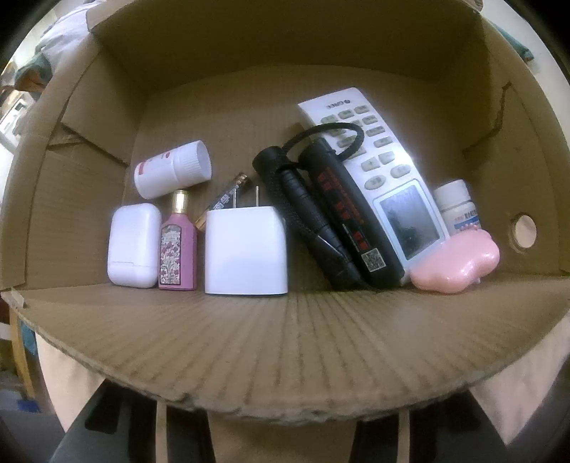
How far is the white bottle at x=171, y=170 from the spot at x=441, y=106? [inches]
8.6
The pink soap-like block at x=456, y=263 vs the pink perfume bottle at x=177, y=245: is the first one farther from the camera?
no
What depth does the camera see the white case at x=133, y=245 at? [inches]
4.5
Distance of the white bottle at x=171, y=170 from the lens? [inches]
4.5
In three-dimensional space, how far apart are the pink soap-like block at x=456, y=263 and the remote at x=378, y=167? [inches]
2.6
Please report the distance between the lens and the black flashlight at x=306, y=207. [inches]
4.4
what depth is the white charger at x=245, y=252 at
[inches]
4.0
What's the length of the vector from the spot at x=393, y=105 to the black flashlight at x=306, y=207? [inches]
4.6
